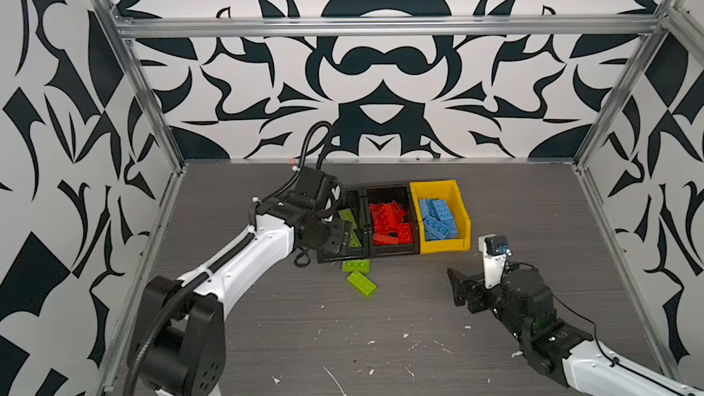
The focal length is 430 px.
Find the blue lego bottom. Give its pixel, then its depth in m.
(440, 223), 1.051 m
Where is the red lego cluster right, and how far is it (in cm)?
(390, 227), 104.5 cm
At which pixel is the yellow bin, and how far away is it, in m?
(447, 190), 1.107 m
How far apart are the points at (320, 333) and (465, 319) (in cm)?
31.9
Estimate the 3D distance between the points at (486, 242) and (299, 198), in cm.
33.5
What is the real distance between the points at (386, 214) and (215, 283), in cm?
60.3
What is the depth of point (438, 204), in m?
1.088
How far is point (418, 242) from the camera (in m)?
1.012
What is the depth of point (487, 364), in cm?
87.1
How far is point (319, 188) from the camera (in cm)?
71.5
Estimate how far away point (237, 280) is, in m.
0.526
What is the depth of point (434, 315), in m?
0.947
